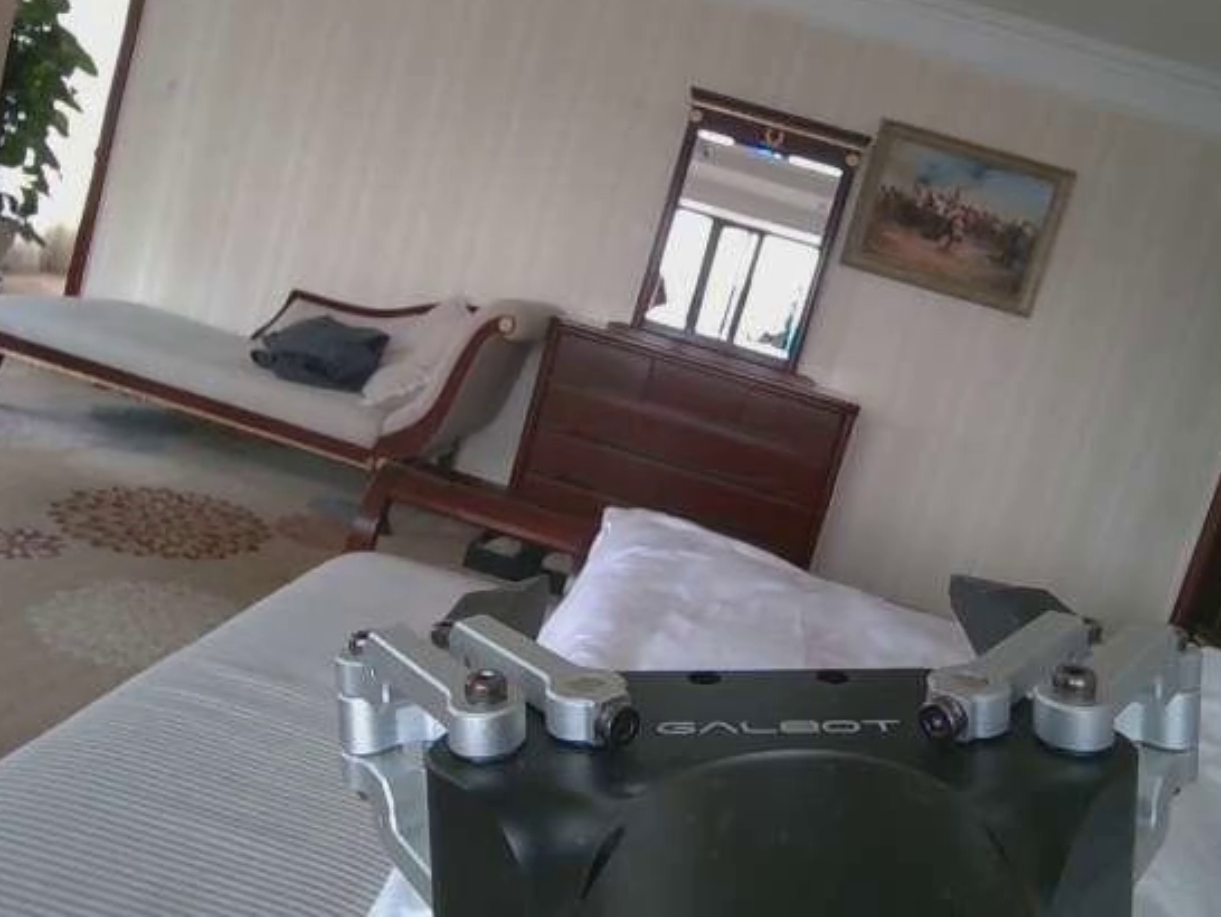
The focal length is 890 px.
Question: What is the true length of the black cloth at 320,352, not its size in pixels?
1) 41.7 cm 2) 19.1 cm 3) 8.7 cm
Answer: 1

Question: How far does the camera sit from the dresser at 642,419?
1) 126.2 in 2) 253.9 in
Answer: 1

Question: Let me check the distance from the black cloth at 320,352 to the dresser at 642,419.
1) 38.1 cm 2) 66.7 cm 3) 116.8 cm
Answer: 3

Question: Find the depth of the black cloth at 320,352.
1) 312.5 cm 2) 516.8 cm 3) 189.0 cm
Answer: 1

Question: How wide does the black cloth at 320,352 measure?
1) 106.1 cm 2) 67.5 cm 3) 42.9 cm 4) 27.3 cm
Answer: 4

